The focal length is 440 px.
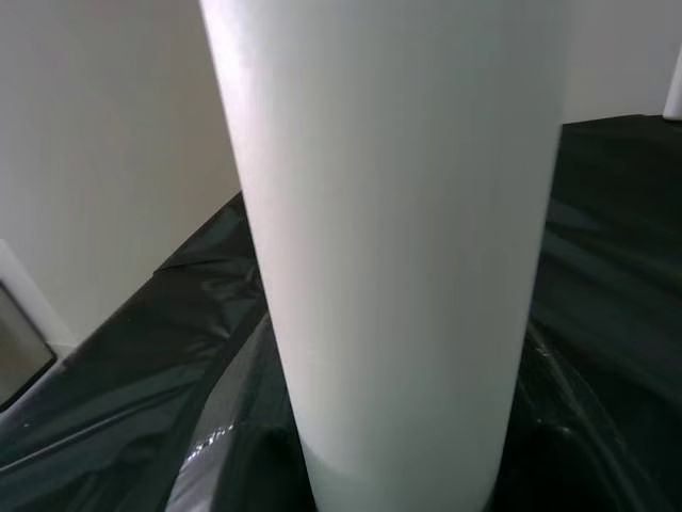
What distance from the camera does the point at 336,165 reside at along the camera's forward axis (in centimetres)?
5.0

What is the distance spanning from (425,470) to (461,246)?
29 mm

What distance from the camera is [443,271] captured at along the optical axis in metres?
0.054

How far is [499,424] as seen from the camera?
58 millimetres

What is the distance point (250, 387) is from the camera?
6.2cm

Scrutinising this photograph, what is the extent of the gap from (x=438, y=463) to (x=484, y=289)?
23 mm

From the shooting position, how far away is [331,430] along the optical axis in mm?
57

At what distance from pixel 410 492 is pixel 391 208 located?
0.123 ft

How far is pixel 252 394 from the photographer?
0.201 ft

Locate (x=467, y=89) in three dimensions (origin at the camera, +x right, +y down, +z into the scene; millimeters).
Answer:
(13, -17, 45)

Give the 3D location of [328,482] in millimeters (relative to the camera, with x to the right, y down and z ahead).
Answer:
(-2, 32, 61)

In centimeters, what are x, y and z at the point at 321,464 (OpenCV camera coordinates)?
(-0.3, 2.9, 6.0)

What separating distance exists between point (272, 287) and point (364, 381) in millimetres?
17

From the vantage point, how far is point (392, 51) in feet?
0.146

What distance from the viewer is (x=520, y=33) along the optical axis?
0.044m

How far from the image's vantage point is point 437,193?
50mm
